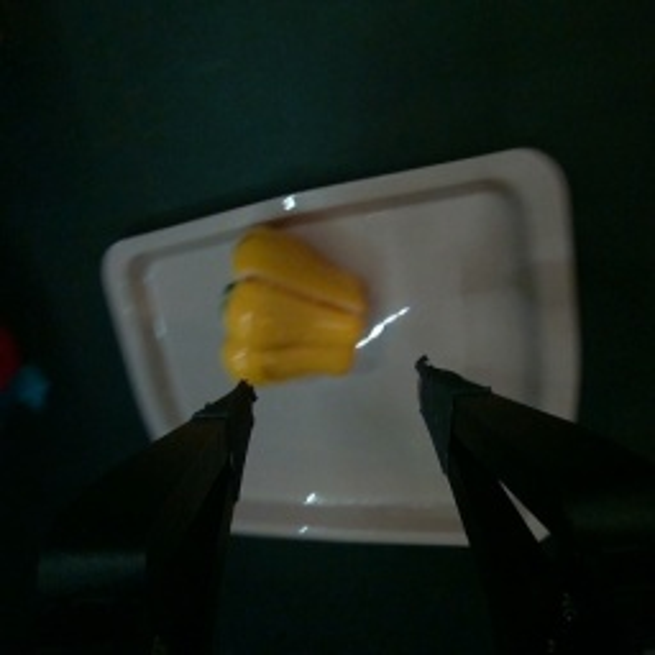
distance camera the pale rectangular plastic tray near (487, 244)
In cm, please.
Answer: 16.8 centimeters or so.
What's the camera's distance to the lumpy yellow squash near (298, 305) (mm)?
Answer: 162 millimeters, roughly.
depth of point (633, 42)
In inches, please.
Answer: It's roughly 5.2 inches from the lens.
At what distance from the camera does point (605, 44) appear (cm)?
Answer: Roughly 13.4 centimeters.
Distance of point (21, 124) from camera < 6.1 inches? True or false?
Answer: false
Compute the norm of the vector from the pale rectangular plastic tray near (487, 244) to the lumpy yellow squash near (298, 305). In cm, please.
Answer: It's about 8.1 centimeters.
